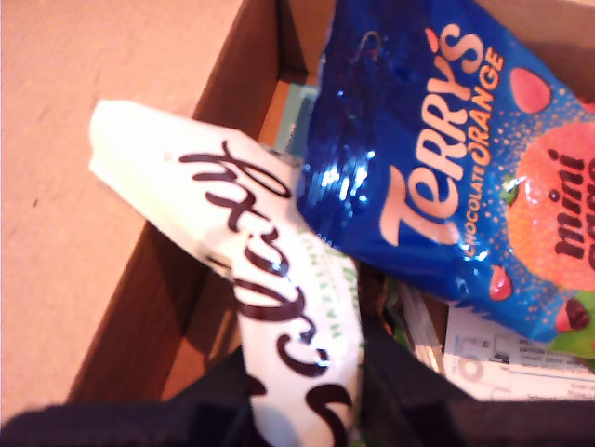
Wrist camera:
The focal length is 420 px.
The spot at (4, 47) has a depth from the camera of 13.7 cm.
Of the white Galaxy bag near (271, 289) and the spot at (301, 99), the more remote from the camera is the spot at (301, 99).
The direct distance between the spot at (233, 237) and the white Galaxy bag near (271, 289) works out to 1.3 cm.
The camera is separated from the spot at (400, 121) by 12.3 cm.
The distance between the lens and the spot at (233, 237) is 8.7 cm.
Looking through the camera, the spot at (243, 71) is about 15.7 cm away.
